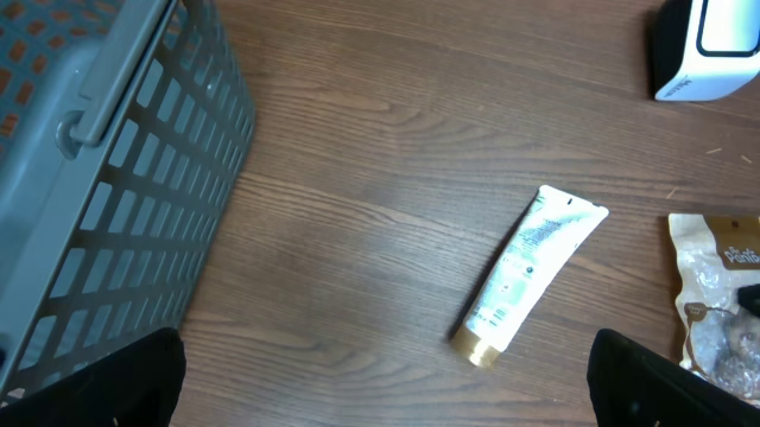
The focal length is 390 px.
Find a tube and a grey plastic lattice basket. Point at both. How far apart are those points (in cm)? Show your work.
Tube: pixel (561, 220), depth ≈ 41.2 cm
Grey plastic lattice basket: pixel (127, 104), depth ≈ 18.9 cm
Difference in the image plane ≈ 32.4 cm
Depth difference = 41.2 − 18.9 = 22.3 cm
Total distance = √(difference in the image plane² + depth difference²) = √(32.4² + 22.3²) = 39.3 cm
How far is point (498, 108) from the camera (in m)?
0.46
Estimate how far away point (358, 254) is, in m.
0.44
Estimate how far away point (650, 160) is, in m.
0.46
